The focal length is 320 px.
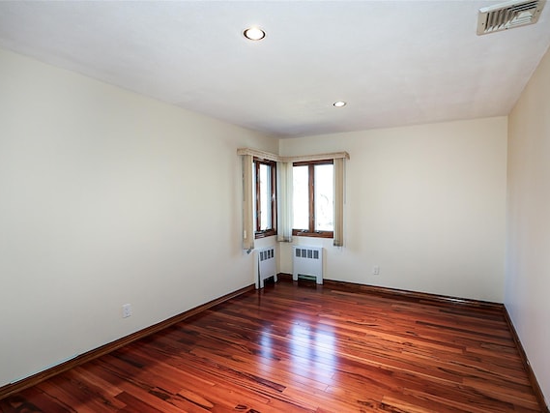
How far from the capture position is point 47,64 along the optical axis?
2470 millimetres

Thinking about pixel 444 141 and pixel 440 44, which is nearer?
pixel 440 44

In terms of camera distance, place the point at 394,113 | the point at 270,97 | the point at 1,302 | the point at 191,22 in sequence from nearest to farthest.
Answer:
the point at 191,22 < the point at 1,302 < the point at 270,97 < the point at 394,113

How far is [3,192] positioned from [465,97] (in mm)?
4085

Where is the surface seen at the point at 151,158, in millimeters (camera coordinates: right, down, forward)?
(-1287, -502, 3349)

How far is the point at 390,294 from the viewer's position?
475 cm

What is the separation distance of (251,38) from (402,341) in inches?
119

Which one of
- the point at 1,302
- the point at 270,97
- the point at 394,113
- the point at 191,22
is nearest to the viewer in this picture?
the point at 191,22

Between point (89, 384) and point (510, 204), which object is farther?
point (510, 204)

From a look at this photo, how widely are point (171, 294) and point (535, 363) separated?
3345 mm

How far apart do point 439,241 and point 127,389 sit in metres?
4.03

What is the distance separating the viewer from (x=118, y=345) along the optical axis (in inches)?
120

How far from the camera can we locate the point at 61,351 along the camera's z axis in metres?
2.62

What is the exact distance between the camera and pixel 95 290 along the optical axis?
2860mm

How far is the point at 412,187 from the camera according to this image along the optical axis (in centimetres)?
459

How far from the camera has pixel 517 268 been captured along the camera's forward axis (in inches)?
126

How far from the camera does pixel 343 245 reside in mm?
5111

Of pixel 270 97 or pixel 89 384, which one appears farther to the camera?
pixel 270 97

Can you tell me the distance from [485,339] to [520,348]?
35cm

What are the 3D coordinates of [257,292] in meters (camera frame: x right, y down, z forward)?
(-0.26, 1.30, 4.87)

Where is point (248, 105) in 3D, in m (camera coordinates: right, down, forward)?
(-0.29, -1.11, 3.56)

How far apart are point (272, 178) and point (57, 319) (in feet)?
11.7

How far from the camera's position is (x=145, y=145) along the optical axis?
10.8ft
